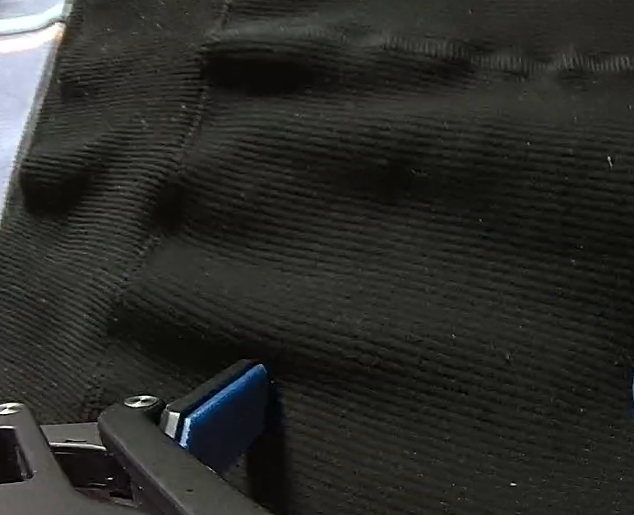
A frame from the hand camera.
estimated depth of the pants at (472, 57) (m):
0.17
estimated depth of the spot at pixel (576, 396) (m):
0.13
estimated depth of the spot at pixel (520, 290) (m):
0.15
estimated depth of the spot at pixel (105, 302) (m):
0.18
